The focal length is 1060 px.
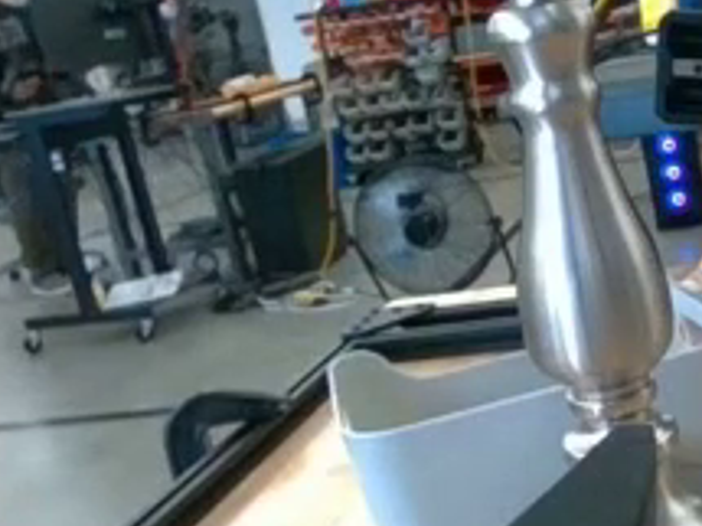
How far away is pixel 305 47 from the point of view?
5.169m

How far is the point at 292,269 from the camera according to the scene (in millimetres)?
4926

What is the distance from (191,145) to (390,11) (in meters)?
1.114

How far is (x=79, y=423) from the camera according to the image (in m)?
3.952

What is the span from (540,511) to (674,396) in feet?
1.217

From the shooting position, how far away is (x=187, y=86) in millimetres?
4621

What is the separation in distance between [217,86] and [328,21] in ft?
1.896

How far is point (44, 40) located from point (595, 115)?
4093mm

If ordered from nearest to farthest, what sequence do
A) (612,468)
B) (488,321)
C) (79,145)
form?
(612,468) < (488,321) < (79,145)

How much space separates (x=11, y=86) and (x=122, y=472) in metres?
1.801

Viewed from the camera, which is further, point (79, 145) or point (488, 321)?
point (79, 145)

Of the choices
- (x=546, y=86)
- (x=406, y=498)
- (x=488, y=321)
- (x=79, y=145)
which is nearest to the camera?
(x=546, y=86)

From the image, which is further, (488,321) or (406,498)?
(488,321)

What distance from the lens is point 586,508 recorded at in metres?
0.083

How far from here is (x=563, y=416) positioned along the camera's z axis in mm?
431

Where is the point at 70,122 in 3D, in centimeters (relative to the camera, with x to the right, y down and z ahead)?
(-102.9, -53.7, 451.0)

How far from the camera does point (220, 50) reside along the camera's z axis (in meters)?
5.205

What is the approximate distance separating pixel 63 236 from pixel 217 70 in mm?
1012

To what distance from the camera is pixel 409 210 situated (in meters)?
4.356

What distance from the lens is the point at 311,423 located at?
2.469 feet

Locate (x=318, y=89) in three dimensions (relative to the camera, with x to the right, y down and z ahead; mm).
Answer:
(-113, -757, 4862)

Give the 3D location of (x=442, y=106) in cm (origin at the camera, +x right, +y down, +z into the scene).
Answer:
(41.7, -69.3, 476.5)
